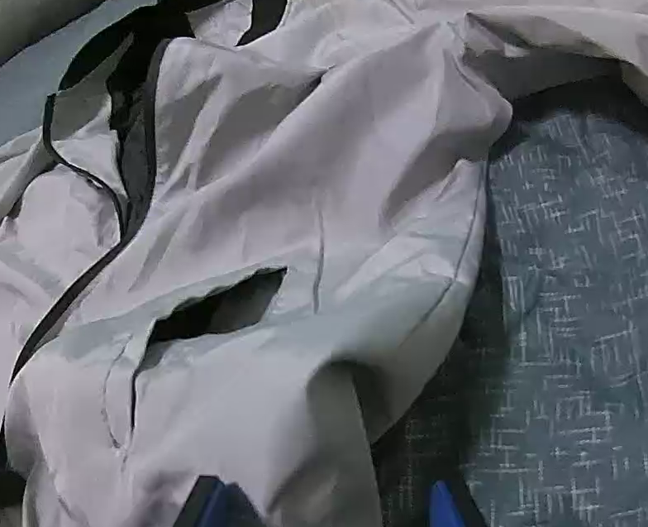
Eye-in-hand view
Prompt: I want the one farther from the camera, the spot at (563, 344) or the spot at (161, 127). Tell me briefly.
Response: The spot at (161, 127), by depth.

Prompt: I want to know how far the spot at (161, 127) is from the spot at (563, 344). I need it in m. Round it. Tell me briefly.
Response: About 0.25 metres, straight-line.

Prompt: Camera distance of the spot at (402, 18)? I need it in m. Round it. Tell me briefly.
Response: 0.36 metres or so.

Prompt: How far is the spot at (304, 8) from where the picture was taken? I need it in m. Round it. Tell me briefly.
Response: About 0.43 metres from the camera.

Prompt: If I'm looking through this camera, how far away is the spot at (430, 165)? I need it in m. Round it. Answer in a sentence.
Response: I'd say 0.26 metres.

Prompt: The spot at (304, 8) from the spot at (582, 95), distance? I need it in m. Round it. Tell me briefly.
Response: Roughly 0.27 metres.

Prompt: Does the gap between the lens and the spot at (582, 95) exceed 0.18 metres? Answer yes or no.
Response: yes

